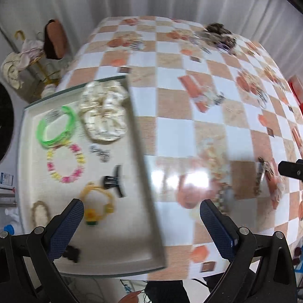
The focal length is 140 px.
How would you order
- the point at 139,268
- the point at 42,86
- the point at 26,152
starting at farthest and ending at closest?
1. the point at 42,86
2. the point at 26,152
3. the point at 139,268

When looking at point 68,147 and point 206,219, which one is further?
point 68,147

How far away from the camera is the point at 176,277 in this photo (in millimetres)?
155

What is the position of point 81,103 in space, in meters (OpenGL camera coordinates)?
(-0.099, 0.071, -0.182)

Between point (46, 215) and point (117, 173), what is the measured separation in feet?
0.461

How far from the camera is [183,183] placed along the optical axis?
0.204 metres

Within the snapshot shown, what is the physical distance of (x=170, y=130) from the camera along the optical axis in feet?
0.748

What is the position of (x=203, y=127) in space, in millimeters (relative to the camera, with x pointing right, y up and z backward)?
(89, 42, -234)

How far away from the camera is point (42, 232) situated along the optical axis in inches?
2.12

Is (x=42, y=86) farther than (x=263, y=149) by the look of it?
Yes

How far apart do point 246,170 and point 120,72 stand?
0.307 meters

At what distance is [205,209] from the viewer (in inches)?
3.77

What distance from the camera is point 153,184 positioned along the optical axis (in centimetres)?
20.1

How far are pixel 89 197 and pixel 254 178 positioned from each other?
281 mm

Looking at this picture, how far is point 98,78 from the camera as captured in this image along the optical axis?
10.00 inches

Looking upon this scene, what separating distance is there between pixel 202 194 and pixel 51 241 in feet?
0.650

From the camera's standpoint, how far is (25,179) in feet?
0.564
